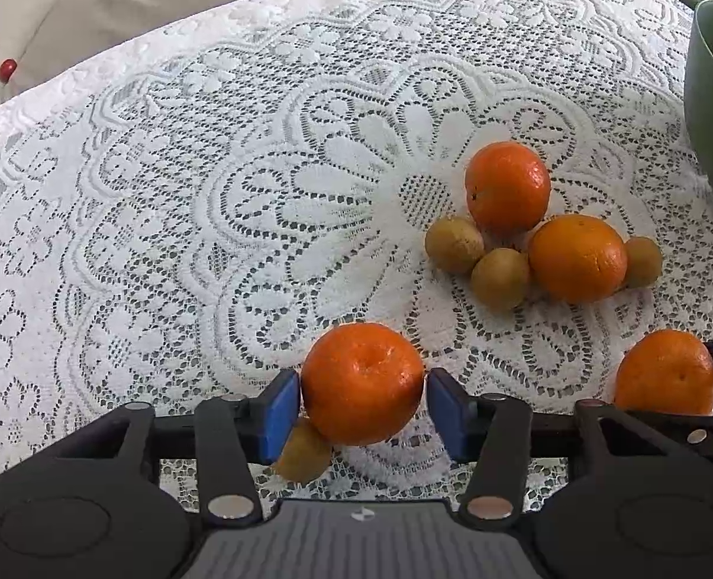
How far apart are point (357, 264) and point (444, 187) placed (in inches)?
2.44

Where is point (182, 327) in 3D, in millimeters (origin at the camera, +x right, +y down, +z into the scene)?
(-88, 20, 211)

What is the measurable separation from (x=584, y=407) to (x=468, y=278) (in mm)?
112

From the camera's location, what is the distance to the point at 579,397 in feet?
0.565

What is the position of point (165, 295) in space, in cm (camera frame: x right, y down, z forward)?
(-10.1, 0.4, 21.9)

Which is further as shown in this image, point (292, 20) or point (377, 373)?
point (292, 20)

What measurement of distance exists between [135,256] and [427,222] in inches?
6.40

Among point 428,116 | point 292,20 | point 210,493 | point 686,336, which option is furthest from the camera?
point 292,20

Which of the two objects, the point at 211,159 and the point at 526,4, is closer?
the point at 211,159

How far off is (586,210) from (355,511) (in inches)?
8.13

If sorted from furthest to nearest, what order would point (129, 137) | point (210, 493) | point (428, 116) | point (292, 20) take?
point (292, 20) → point (129, 137) → point (428, 116) → point (210, 493)

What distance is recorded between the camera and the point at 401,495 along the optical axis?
6.55 inches

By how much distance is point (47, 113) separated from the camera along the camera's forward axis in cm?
31.9

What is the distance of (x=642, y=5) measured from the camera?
0.294 metres

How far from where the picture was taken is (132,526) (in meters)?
0.053

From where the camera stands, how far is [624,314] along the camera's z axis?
184mm

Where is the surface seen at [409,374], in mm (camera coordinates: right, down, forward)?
(18, 28, 145)

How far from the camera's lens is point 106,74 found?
0.325 m

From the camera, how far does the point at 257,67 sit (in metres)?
0.290

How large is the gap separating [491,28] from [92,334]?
1.129 ft

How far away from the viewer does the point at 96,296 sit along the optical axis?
0.223 metres

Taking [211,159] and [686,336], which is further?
[211,159]

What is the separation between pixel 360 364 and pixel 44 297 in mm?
216
